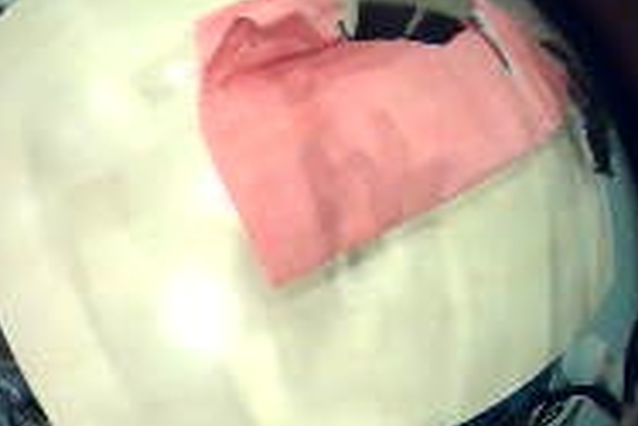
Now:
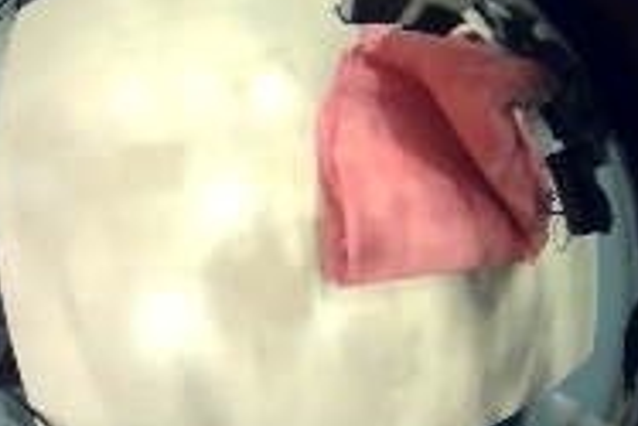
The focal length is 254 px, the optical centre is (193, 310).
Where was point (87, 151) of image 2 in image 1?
[44, 201]
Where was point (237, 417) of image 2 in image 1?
[245, 423]
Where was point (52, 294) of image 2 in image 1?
[53, 339]
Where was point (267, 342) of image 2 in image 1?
[257, 350]
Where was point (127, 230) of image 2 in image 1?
[99, 268]
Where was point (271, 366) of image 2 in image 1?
[266, 372]
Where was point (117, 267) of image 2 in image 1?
[100, 305]
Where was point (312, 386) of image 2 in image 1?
[314, 384]
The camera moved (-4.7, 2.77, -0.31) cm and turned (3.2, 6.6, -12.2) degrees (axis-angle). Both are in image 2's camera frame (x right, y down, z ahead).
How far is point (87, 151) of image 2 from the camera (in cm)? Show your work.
Same point in image 1: (44, 201)
Lens distortion: too large to triangulate
Estimated depth ≈ 22.5 cm
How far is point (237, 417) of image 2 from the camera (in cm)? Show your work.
Same point in image 1: (245, 423)
Lens distortion: too large to triangulate
Estimated depth ≈ 24.8 cm
